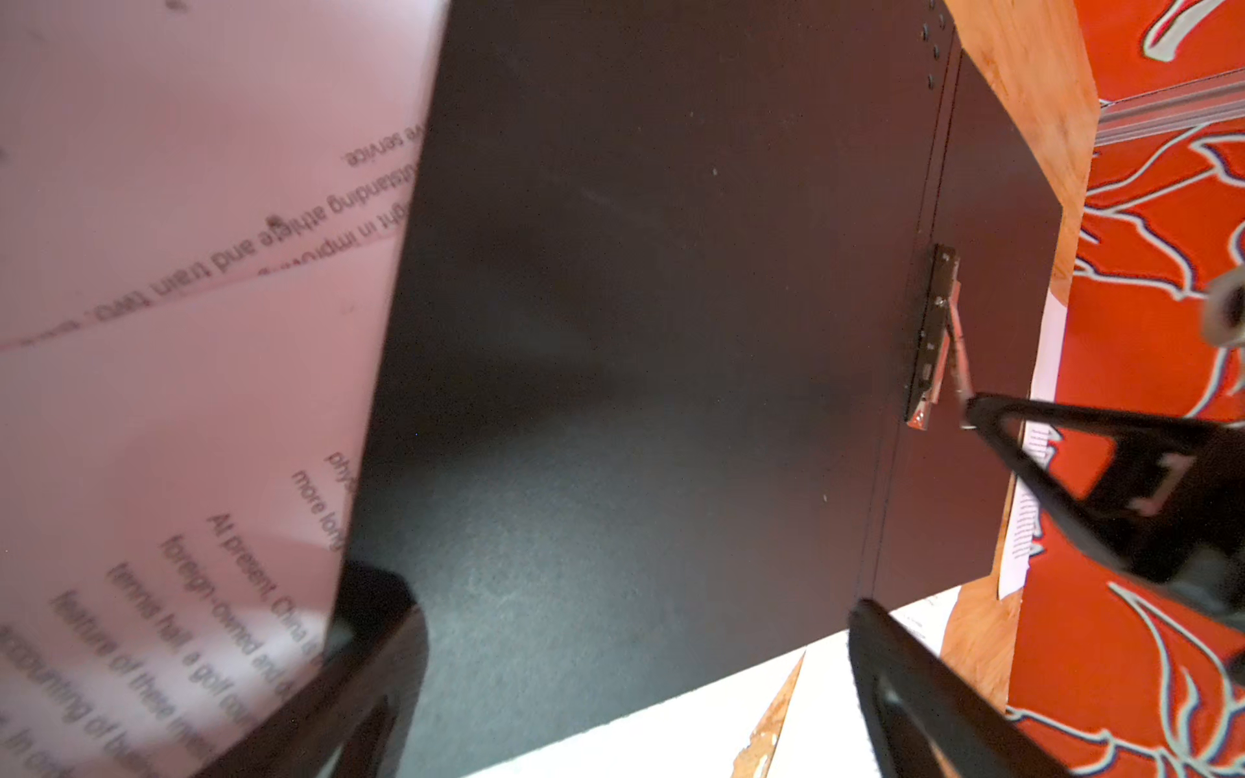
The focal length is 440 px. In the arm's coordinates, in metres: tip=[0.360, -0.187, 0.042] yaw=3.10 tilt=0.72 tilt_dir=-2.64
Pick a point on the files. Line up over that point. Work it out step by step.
Files: pixel (170, 338)
Spot straight below the gripper: (561, 565)
Error right in the image ≈ -0.069 m
Error up in the image ≈ 0.059 m
Image right, in the arm's axes = (cos(yaw), sin(yaw)) = (cos(3.10), sin(3.10)) = (-0.999, 0.042)
Image up, in the arm's axes = (-sin(yaw), cos(yaw)) = (-0.042, -0.999)
Move = error right × image right + error up × image up = -0.069 × (-0.999, 0.042) + 0.059 × (-0.042, -0.999) = (0.066, -0.062) m
New position = tip + move = (0.360, -0.187) + (0.066, -0.062) = (0.426, -0.249) m
Length of the move = √(0.066² + (-0.062)²) = 0.091 m
Lined up before moving (within 0.02 m)? 0.091 ≥ 0.02, so no
